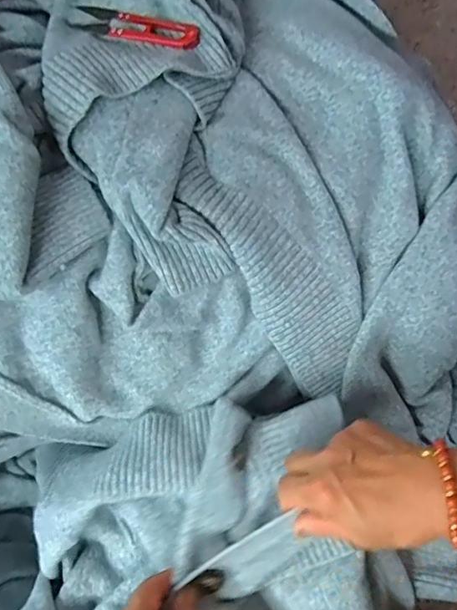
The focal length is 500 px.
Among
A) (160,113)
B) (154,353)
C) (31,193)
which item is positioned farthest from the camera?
(154,353)

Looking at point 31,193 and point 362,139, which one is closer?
point 31,193

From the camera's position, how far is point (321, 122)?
1.468 ft

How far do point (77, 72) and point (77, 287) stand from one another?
166 mm

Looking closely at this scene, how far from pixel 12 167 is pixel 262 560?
0.354m

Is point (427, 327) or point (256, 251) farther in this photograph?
point (427, 327)

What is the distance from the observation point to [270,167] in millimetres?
420

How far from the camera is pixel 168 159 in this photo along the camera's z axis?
1.255ft

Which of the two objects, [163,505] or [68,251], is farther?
[163,505]

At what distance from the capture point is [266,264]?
41.3cm

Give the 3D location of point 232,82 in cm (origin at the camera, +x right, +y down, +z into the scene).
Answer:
(0.4, -19.4, 44.0)

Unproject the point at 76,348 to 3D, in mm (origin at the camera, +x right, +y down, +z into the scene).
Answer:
(-122, 35, 403)

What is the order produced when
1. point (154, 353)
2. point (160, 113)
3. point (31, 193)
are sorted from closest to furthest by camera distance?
1. point (31, 193)
2. point (160, 113)
3. point (154, 353)

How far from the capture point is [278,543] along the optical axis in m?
0.401

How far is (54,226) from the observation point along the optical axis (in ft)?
1.250

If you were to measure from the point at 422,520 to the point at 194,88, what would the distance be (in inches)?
13.97

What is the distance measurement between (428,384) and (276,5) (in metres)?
0.390

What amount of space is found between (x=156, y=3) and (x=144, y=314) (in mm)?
273

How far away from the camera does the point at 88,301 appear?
1.324 ft

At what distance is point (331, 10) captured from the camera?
479 millimetres

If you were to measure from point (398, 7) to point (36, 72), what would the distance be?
7.221ft

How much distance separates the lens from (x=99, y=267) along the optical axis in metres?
0.400

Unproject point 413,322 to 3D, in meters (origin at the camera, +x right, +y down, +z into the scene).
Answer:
(0.166, 0.016, 0.457)
